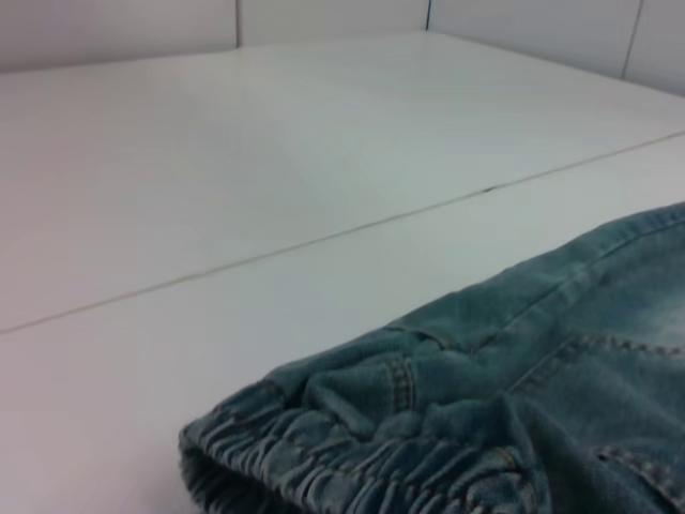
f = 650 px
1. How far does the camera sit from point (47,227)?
48.2 centimeters
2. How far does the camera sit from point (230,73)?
89.7 centimeters
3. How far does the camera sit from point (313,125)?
72.1 centimeters
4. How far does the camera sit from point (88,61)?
90.5 centimeters
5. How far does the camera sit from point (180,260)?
44.8 centimeters
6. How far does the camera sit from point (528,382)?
33.8 centimeters
